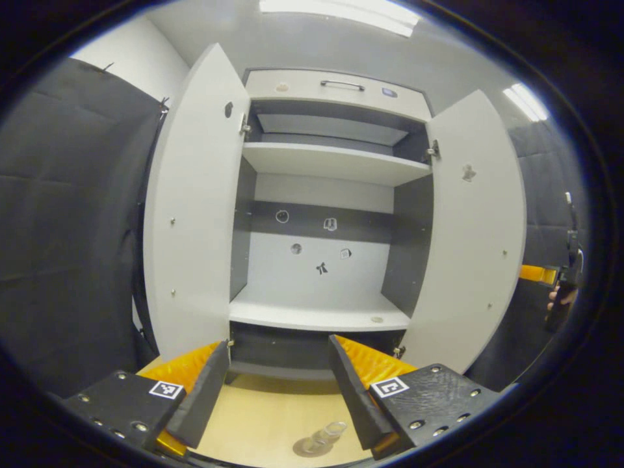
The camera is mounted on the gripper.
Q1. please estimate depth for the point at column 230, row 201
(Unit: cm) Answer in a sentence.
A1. Along the camera's viewing axis, the point at column 230, row 201 is 39.6 cm out.

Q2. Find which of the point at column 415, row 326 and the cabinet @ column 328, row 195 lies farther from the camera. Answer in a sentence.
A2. Between the cabinet @ column 328, row 195 and the point at column 415, row 326, the one that lies farther from the camera is the cabinet @ column 328, row 195.

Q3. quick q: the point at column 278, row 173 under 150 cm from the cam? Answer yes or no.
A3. Yes.

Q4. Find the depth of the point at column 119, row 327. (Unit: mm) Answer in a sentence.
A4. The camera sees the point at column 119, row 327 at a depth of 549 mm.

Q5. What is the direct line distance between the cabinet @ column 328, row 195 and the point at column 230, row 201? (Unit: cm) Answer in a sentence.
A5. The 3D distance between the cabinet @ column 328, row 195 and the point at column 230, row 201 comes to 41.0 cm.

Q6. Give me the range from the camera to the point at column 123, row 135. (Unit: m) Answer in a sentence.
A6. The point at column 123, row 135 has a depth from the camera of 0.610 m.

